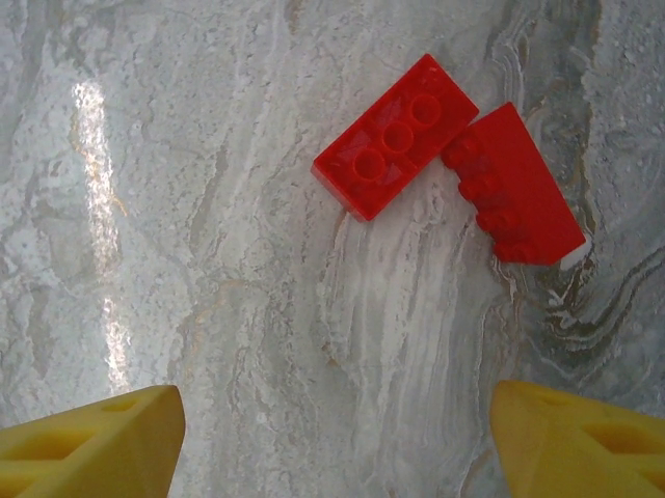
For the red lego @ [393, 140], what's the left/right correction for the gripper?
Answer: 2.3 cm right, approximately.
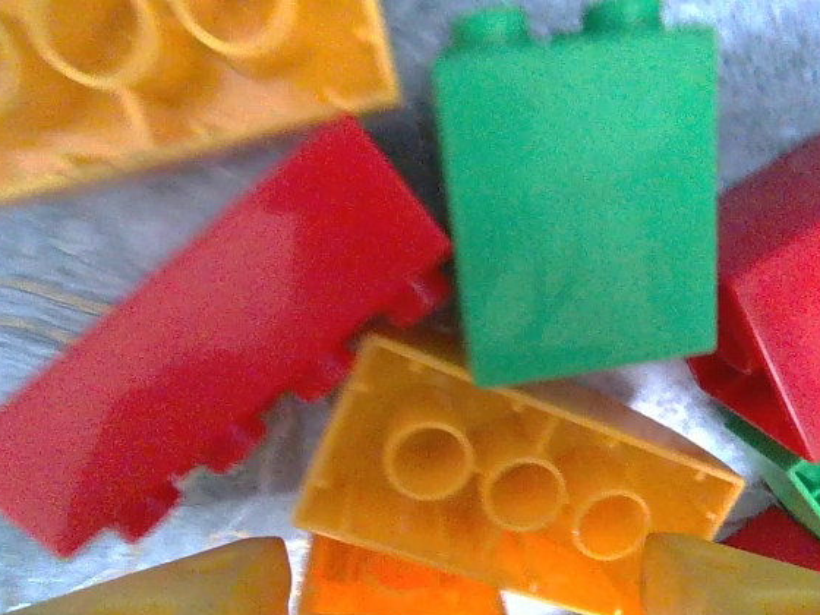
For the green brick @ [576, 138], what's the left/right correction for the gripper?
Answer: 1.2 cm right, approximately.
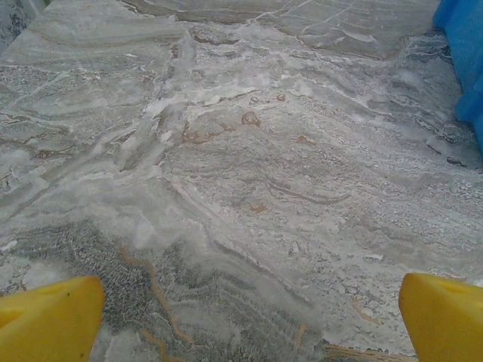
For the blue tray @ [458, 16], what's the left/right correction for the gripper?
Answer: 18.4 cm right, approximately.
